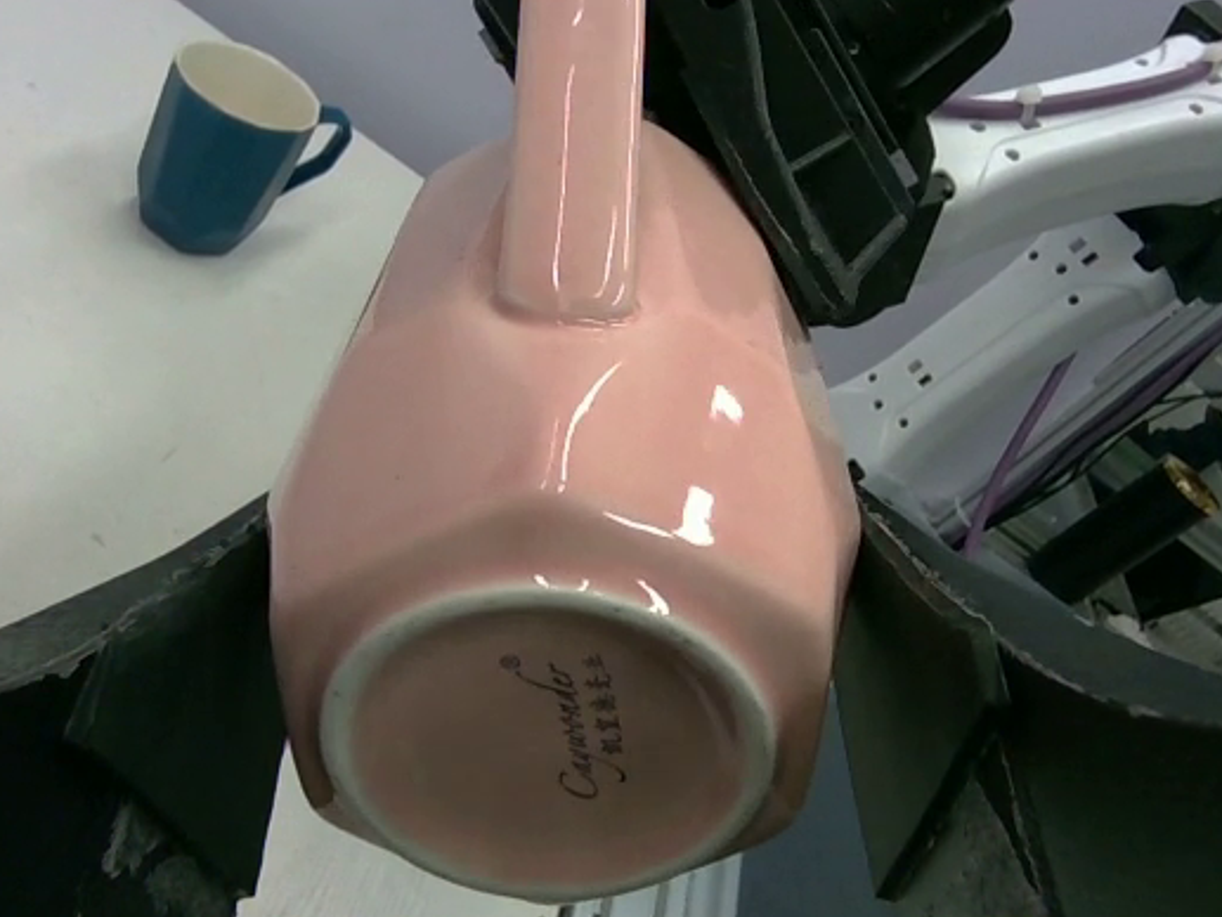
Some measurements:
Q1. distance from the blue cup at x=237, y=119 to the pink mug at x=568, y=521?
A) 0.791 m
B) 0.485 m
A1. B

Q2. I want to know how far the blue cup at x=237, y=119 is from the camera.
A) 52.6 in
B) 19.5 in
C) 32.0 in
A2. B

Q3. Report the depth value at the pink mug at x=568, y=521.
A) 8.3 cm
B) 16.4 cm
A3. A

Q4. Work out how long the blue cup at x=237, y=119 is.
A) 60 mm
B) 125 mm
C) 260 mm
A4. B

